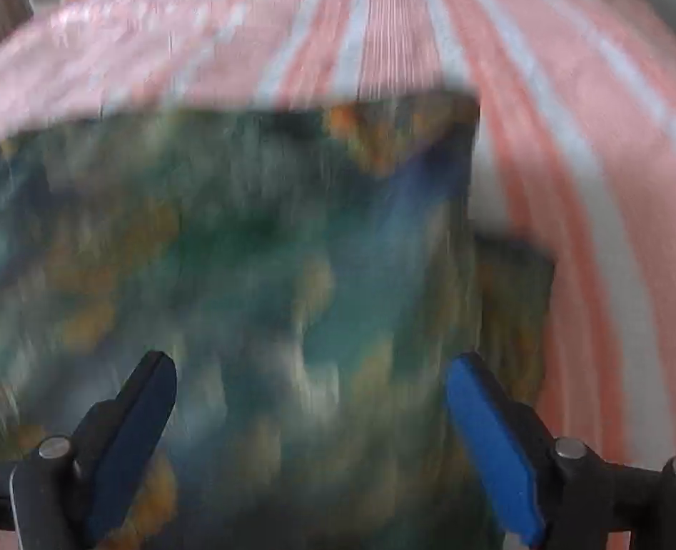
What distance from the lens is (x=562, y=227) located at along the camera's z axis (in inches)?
10.25

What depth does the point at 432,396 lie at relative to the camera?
0.134 meters

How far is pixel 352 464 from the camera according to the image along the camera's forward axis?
128mm

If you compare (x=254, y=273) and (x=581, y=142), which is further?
(x=581, y=142)

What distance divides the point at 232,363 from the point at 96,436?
7.9 centimetres

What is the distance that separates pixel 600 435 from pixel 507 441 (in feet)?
0.490

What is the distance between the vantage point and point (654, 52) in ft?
1.296

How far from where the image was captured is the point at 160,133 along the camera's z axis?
24.9cm

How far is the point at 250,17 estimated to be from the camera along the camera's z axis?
57.4 cm

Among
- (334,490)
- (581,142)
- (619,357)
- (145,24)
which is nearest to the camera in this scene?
(334,490)

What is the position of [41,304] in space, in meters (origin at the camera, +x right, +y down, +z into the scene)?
(-0.136, 0.016, 0.169)

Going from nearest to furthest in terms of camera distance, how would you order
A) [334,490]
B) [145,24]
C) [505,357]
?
1. [334,490]
2. [505,357]
3. [145,24]

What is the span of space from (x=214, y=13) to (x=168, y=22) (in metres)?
0.086

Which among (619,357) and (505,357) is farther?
(619,357)

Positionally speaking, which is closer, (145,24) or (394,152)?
(394,152)

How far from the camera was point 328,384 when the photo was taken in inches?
5.56

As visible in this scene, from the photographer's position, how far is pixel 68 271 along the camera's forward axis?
0.182m

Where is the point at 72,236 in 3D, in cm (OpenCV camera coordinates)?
(-13.7, -1.8, 19.8)

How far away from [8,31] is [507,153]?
2401mm

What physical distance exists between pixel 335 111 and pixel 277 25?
1.297 ft

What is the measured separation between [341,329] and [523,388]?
0.258 feet

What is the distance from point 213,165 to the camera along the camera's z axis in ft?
0.738

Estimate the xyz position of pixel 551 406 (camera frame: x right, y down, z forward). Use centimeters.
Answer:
(10.6, 6.6, 19.4)
